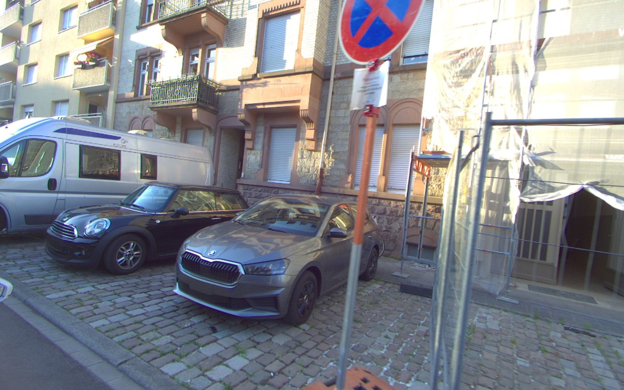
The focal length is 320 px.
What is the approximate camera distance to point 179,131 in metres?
13.5

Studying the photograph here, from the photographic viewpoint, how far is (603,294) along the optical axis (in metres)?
6.75

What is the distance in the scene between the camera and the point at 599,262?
9.15 m

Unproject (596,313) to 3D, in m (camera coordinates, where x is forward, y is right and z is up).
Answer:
(5.34, 4.71, -1.76)

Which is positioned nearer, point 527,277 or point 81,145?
point 81,145

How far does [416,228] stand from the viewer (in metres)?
8.14

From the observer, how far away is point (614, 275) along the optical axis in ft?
24.3

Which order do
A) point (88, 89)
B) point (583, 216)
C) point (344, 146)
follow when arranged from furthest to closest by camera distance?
point (88, 89) > point (583, 216) > point (344, 146)

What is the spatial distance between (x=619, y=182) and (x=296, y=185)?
8.25m

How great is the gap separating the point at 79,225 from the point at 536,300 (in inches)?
296

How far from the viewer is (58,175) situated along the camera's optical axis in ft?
20.5

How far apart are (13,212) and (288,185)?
253 inches

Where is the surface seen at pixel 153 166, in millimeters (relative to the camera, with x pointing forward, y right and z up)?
(7871, -3932, 882)

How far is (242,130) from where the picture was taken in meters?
13.2

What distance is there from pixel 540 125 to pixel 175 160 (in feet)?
27.4

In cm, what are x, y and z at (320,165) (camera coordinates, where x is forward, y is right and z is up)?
(959, 20, 110)

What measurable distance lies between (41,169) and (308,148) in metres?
6.46

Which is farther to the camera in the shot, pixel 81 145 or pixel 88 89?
pixel 88 89

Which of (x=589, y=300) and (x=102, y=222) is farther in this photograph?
(x=589, y=300)

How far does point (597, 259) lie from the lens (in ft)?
31.1

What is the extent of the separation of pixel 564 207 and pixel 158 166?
961cm

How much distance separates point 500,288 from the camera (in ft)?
19.9

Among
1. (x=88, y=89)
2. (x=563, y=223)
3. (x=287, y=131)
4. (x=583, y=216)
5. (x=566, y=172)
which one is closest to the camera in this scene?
(x=566, y=172)
